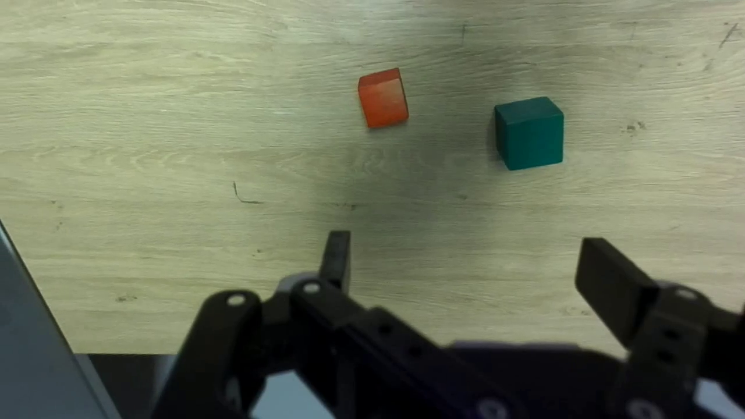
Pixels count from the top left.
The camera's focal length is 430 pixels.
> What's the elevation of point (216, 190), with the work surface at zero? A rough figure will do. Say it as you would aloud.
zero centimetres
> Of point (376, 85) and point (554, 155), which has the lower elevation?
point (376, 85)
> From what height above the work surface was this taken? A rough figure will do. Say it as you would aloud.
forty-one centimetres
